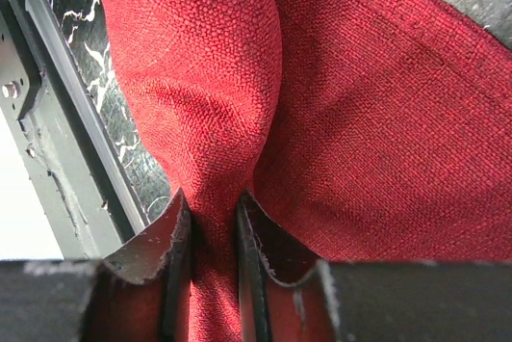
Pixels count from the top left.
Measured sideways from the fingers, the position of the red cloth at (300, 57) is 3 cm to the right.
